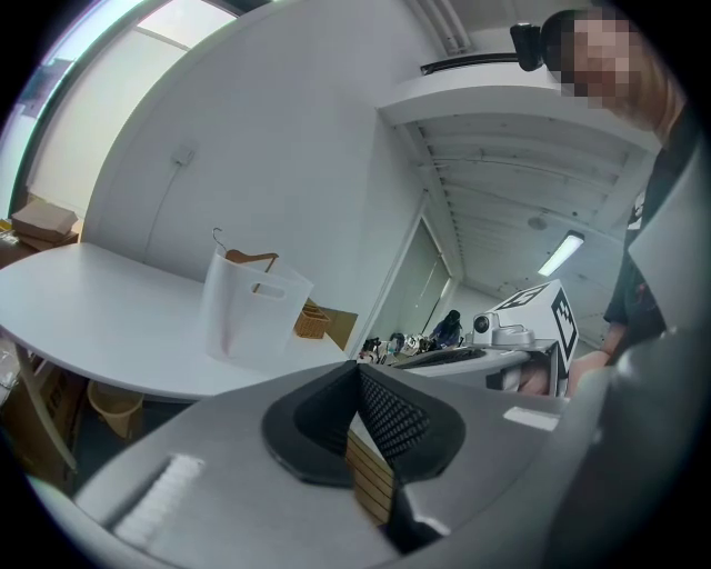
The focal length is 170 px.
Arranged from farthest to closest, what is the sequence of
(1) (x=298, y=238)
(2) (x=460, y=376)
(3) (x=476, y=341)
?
(1) (x=298, y=238) → (3) (x=476, y=341) → (2) (x=460, y=376)

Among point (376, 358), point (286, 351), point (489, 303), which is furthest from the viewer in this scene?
point (489, 303)

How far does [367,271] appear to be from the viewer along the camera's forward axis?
63.39 inches

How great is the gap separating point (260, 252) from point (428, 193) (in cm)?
203.6

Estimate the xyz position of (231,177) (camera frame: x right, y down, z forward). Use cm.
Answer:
(-60.9, -52.0, 64.0)

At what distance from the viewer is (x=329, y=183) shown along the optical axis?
102.7 cm

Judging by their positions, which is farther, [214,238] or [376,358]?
[376,358]

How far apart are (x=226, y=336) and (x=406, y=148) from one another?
1972 millimetres

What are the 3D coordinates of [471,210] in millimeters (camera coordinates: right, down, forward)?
(1698, -1042, 2047)

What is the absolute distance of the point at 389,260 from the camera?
71.86 inches

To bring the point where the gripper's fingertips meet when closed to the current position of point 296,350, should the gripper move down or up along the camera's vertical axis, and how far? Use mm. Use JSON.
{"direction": "down", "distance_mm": 179}

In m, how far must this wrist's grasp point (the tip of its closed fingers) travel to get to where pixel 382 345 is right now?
2.765

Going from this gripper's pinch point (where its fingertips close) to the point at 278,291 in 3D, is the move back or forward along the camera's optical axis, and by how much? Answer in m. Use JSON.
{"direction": "forward", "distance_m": 0.262}

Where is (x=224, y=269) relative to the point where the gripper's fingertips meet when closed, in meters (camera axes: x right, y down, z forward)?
(-0.261, -0.078, 0.170)

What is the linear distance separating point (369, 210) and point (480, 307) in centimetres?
500.3

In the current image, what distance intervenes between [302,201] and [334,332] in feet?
3.778

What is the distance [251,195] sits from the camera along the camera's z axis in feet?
2.430

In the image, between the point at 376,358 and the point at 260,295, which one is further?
the point at 376,358

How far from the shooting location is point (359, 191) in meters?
1.216

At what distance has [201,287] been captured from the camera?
57.7 cm

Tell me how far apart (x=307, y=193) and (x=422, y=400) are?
1.120 metres

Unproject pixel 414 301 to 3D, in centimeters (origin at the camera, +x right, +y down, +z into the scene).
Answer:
(122.1, 40.1, 328.6)

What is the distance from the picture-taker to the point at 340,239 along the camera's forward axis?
125.6 centimetres

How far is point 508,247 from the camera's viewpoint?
227.5cm

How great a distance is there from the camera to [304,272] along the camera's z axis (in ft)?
3.720

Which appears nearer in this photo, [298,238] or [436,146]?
[298,238]

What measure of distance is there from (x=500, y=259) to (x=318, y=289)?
3644 millimetres
